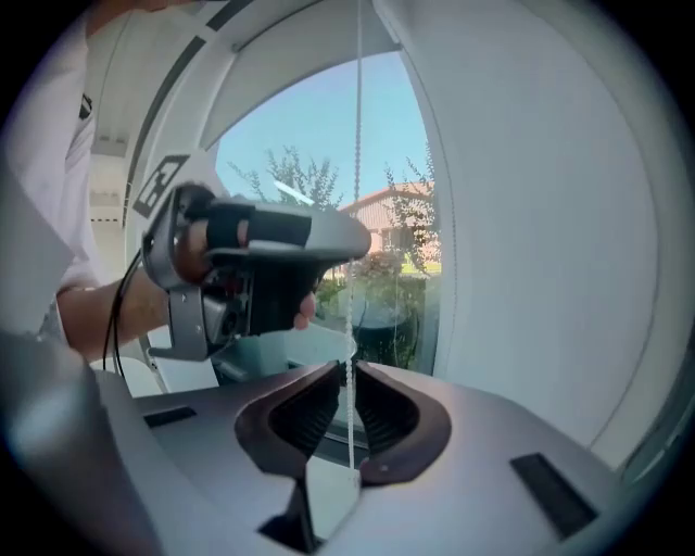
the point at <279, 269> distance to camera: 12 cm
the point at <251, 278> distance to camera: 11 cm
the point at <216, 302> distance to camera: 9 cm
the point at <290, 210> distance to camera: 8 cm
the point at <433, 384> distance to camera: 7 cm
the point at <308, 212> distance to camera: 8 cm
